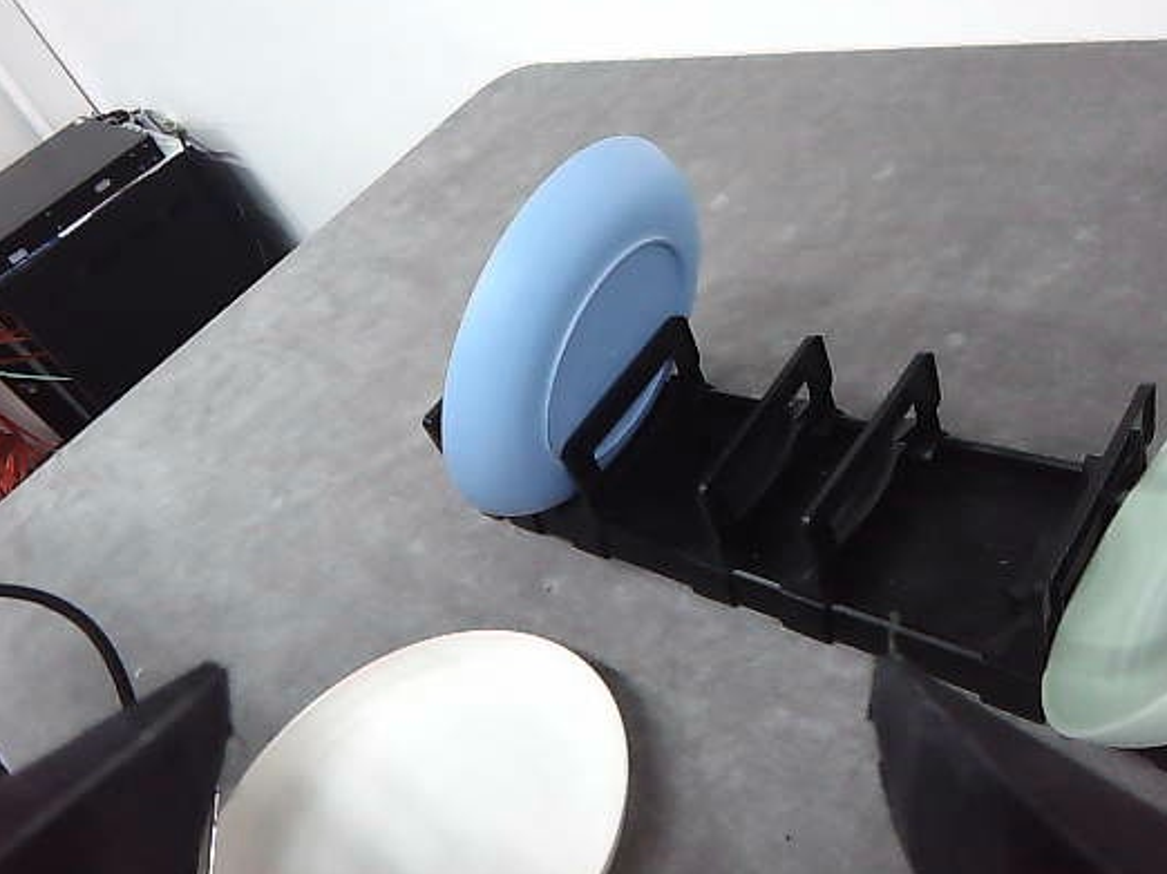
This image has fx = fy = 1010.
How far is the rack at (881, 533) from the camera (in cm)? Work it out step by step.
Physical size ≈ 22.4 cm
Opposite edges: (622, 376), (1090, 552)
Size in the image = √((1090 − 622)² + (552 − 376)²) = 500 px
Distance from the camera = focal length × physical size / size in the image = 1010 × 22.4 / 500 = 45.2 cm
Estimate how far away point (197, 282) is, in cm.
174.6
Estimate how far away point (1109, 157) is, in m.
0.594
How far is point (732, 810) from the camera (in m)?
0.410
